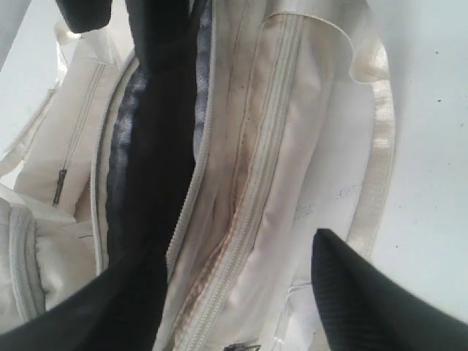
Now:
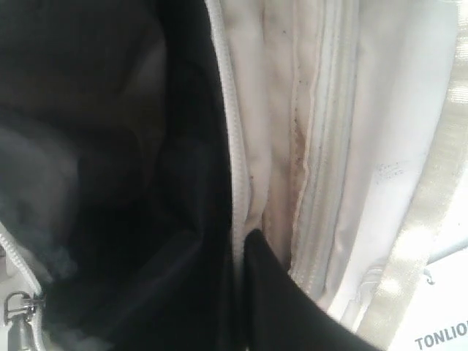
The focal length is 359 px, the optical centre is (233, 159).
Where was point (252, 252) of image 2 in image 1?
on the gripper
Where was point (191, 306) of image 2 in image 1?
on the gripper
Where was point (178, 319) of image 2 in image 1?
on the gripper
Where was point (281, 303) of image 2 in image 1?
on the gripper
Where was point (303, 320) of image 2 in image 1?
on the gripper
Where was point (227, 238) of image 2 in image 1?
on the gripper
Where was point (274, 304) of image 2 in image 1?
on the gripper
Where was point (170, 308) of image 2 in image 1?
on the gripper
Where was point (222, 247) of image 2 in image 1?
on the gripper
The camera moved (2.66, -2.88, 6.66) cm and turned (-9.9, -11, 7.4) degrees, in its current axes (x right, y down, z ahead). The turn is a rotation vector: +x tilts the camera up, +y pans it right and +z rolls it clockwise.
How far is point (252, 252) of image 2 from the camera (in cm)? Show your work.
Same point in image 1: it moves with the camera, so can't triangulate
Estimated depth ≈ 9.7 cm
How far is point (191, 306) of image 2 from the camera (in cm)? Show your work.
Same point in image 1: it moves with the camera, so can't triangulate
Estimated depth ≈ 7.4 cm
